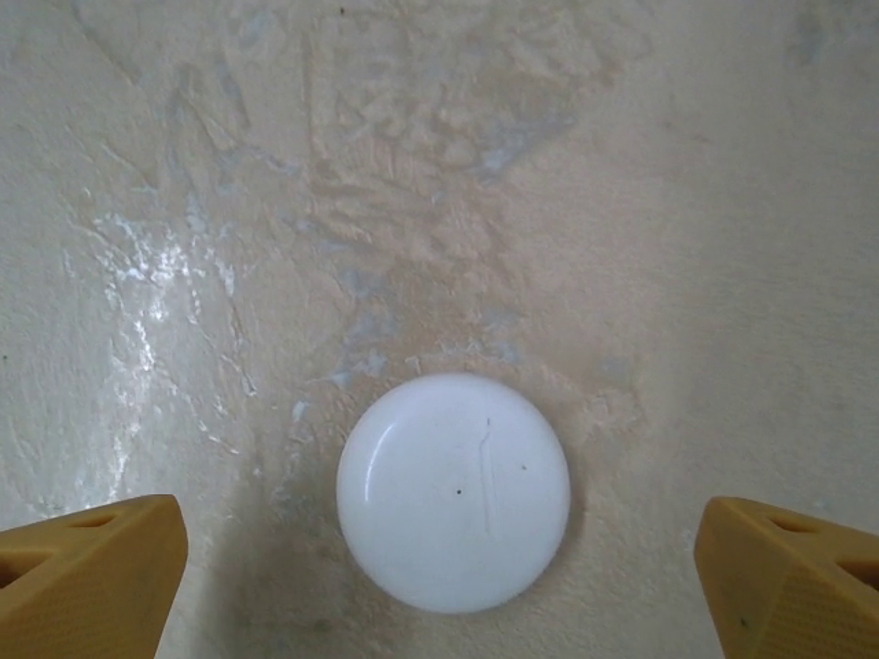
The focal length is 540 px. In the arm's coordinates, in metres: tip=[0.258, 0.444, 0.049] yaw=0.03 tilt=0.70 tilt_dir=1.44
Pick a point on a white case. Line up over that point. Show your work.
White case: pixel (453, 493)
Spot straight below the gripper: (430, 511)
Gap right in the image: about 0.005 m
Gap up in the image: about 0.003 m
Image right, in the arm's axes = (cos(yaw), sin(yaw)) = (cos(0.03), sin(0.03)) = (1.000, 0.030)
Image up, in the arm's axes = (-sin(yaw), cos(yaw)) = (-0.030, 1.000)
Move = gap right * image right + gap up * image up = 0.005 * (1.000, 0.030) + 0.003 * (-0.030, 1.000) = (0.005, 0.003) m
Target = tip + move = (0.258, 0.444) + (0.005, 0.003) = (0.263, 0.447) m
Length of the move = sqrt(0.005^2 + 0.003^2) = 0.006 m
Lined up to begin with (within 0.02 m)? 0.006 < 0.02, so yes
